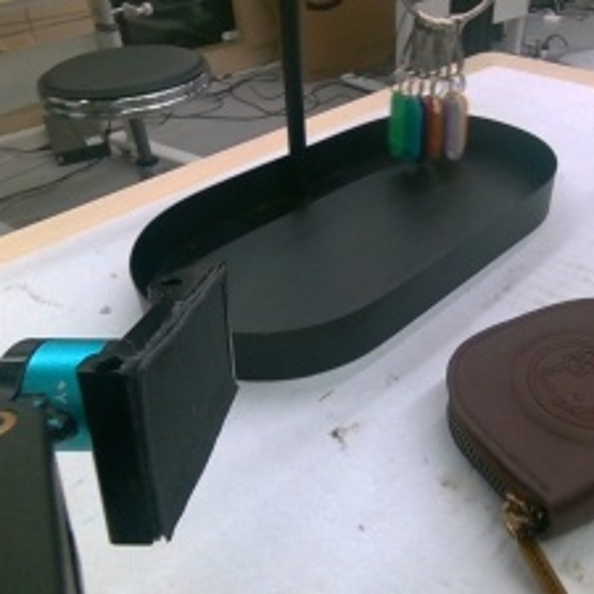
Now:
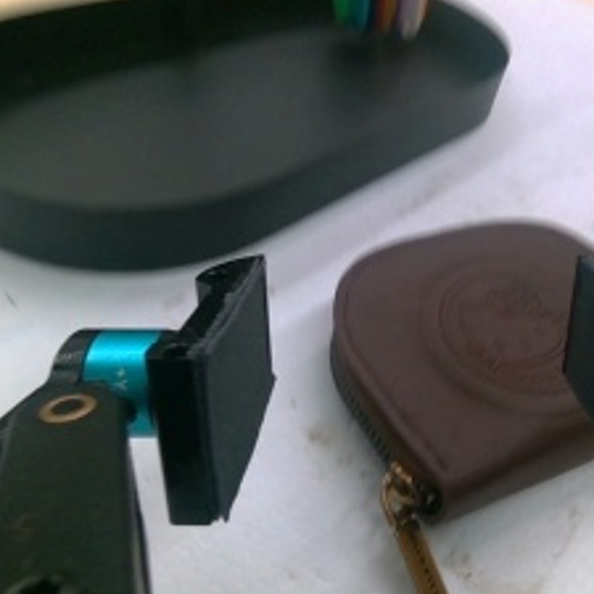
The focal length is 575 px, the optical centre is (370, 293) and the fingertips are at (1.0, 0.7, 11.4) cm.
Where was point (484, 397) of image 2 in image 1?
[571, 436]
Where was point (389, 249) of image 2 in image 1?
[482, 335]
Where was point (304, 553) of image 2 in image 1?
[452, 567]
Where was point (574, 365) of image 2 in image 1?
out of view
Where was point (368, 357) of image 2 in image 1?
[477, 417]
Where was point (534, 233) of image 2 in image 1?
out of view
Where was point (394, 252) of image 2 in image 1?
[486, 336]
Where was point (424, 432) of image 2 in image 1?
[528, 467]
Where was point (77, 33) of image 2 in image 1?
[226, 205]
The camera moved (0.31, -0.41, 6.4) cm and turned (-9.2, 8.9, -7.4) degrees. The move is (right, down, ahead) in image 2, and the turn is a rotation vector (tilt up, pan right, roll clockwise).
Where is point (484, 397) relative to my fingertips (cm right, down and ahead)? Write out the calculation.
In image 1: (571, 436)
Lens distortion: small
Corrected for the turn = (571, 436) rotated by (9.2, -8.9, 7.4) degrees = (458, 355)
Shift in y = 355 - 397 = -42 px
Pixels from centre = 355 - 293 = 62 px
Depth = (focal length · move down - pixels from centre · move ahead) / shift = (575 · (-0.41) - 62 · 6.4) / (-42) = (-235.75 - 396.8) / (-42) = -632.55 / (-42) = 15.1 cm
Right of the camera = (x - centre x) · depth / focal length = (484 - 370) · 15.1 / 575 = 3.0 cm
Down from the camera = (y - centre y) · depth / focal length = (397 - 293) · 15.1 / 575 = 2.7 cm
Offset = (right, down, depth) - fingertips = (3.0, 2.7, 15.1) - (1.0, 0.7, 11.4) = (2.0, 2.0, 3.7) cm
Would the fingertips close on that exact spot? no
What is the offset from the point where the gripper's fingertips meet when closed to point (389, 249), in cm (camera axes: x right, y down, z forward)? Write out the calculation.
In image 1: (482, 335)
Lens distortion: small
Corrected for the turn = (482, 335) rotated by (9.2, -8.9, 7.4) degrees = (391, 251)
Shift in x = 391 - 389 = 2 px, too small to triangulate
Depth ≈ 19.0 cm
Right of the camera = (x - centre x) · depth / focal length = (389 - 370) · 19.0 / 575 = 0.6 cm
Down from the camera = (y - centre y) · depth / focal length = (249 - 293) · 19.0 / 575 = -1.5 cm
Offset = (right, down, depth) - fingertips = (0.6, -1.5, 19.0) - (1.0, 0.7, 11.4) = (-0.4, -2.2, 7.6) cm
Would the fingertips close on that exact spot? no
